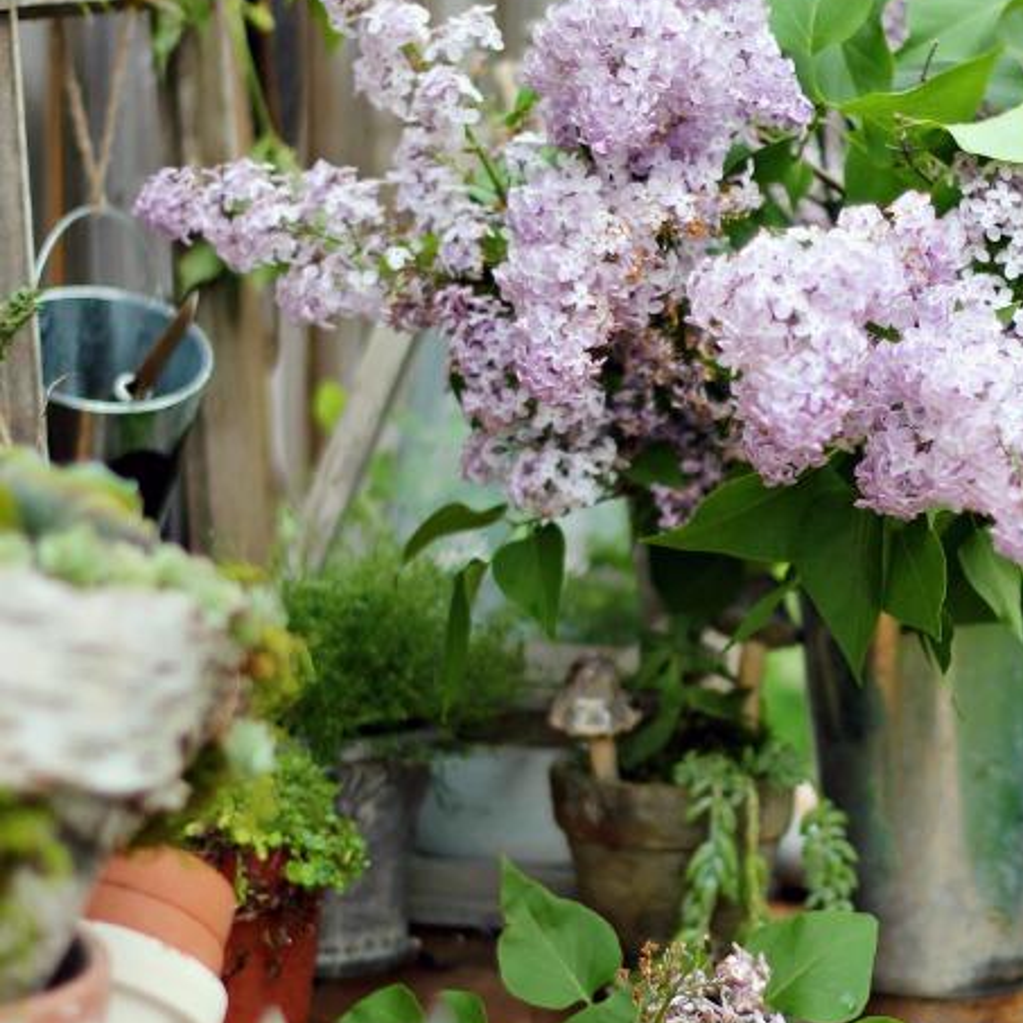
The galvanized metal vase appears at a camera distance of 1.91 m.
